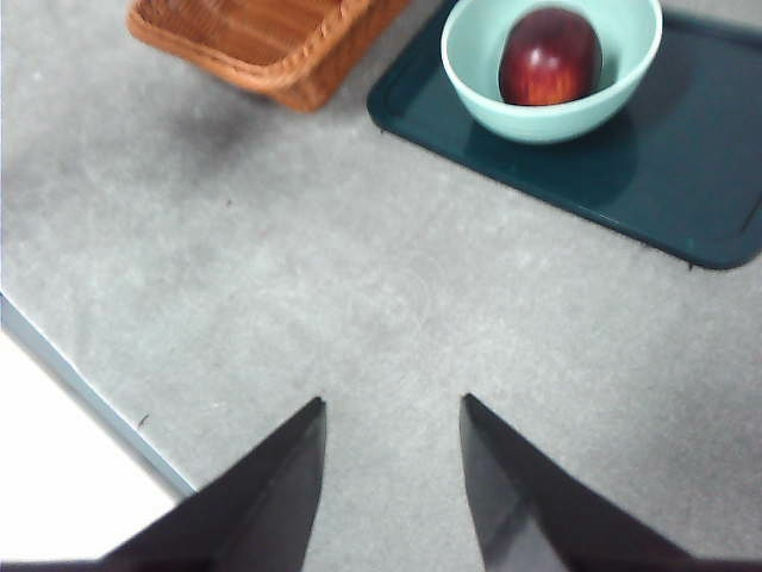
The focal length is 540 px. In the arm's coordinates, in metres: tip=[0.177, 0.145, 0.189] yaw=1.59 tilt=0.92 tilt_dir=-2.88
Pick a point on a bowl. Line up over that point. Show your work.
Bowl: pixel (476, 72)
Going straight down, the gripper lands at: (492, 507)
Offset right in the image ≈ 0.019 m (measured parallel to the ground, though from here the point appears left of the landing spot)
Offset up in the image ≈ 0.252 m
Image right, in the arm's axes = (cos(yaw), sin(yaw)) = (cos(1.59), sin(1.59)) = (-0.019, 1.000)
Image up, in the arm's axes = (-sin(yaw), cos(yaw)) = (-1.000, -0.019)
Move = offset right × image right + offset up × image up = 0.019 × (-0.019, 1.000) + 0.252 × (-1.000, -0.019) = (-0.252, 0.014) m
Target = tip + move = (0.177, 0.145) + (-0.252, 0.014) = (-0.075, 0.159) m
Length of the move = √((-0.252)² + 0.014²) = 0.252 m
Already lined up (within 0.02 m)? 0.252 ≥ 0.02, so no
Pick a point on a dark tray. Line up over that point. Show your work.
Dark tray: pixel (667, 179)
Going straight down, the gripper lands at: (492, 507)
Offset right in the image ≈ 0.115 m
Offset up in the image ≈ 0.169 m
Image right, in the arm's axes = (cos(yaw), sin(yaw)) = (cos(1.59), sin(1.59)) = (-0.019, 1.000)
Image up, in the arm's axes = (-sin(yaw), cos(yaw)) = (-1.000, -0.019)
Move = offset right × image right + offset up × image up = 0.115 × (-0.019, 1.000) + 0.169 × (-1.000, -0.019) = (-0.171, 0.112) m
Target = tip + move = (0.177, 0.145) + (-0.171, 0.112) = (0.006, 0.257) m
Length of the move = √((-0.171)² + 0.112²) = 0.204 m
Already lined up (within 0.02 m)? 0.204 ≥ 0.02, so no
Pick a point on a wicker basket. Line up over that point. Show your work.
Wicker basket: pixel (268, 36)
Going straight down, the gripper lands at: (492, 507)
Offset right in the image ≈ -0.147 m
Offset up in the image ≈ 0.361 m
Image right, in the arm's axes = (cos(yaw), sin(yaw)) = (cos(1.59), sin(1.59)) = (-0.019, 1.000)
Image up, in the arm's axes = (-sin(yaw), cos(yaw)) = (-1.000, -0.019)
Move = offset right × image right + offset up × image up = -0.147 × (-0.019, 1.000) + 0.361 × (-1.000, -0.019) = (-0.358, -0.154) m
Target = tip + move = (0.177, 0.145) + (-0.358, -0.154) = (-0.181, -0.009) m
Length of the move = √((-0.358)² + (-0.154)²) = 0.390 m
Already lined up (within 0.02 m)? 0.390 ≥ 0.02, so no
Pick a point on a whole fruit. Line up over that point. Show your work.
Whole fruit: pixel (548, 56)
Going straight down, the gripper lands at: (492, 507)
Offset right in the image ≈ 0.059 m
Offset up in the image ≈ 0.224 m
Image right, in the arm's axes = (cos(yaw), sin(yaw)) = (cos(1.59), sin(1.59)) = (-0.019, 1.000)
Image up, in the arm's axes = (-sin(yaw), cos(yaw)) = (-1.000, -0.019)
Move = offset right × image right + offset up × image up = 0.059 × (-0.019, 1.000) + 0.224 × (-1.000, -0.019) = (-0.225, 0.055) m
Target = tip + move = (0.177, 0.145) + (-0.225, 0.055) = (-0.048, 0.200) m
Length of the move = √((-0.225)² + 0.055²) = 0.232 m
Already lined up (within 0.02 m)? 0.232 ≥ 0.02, so no
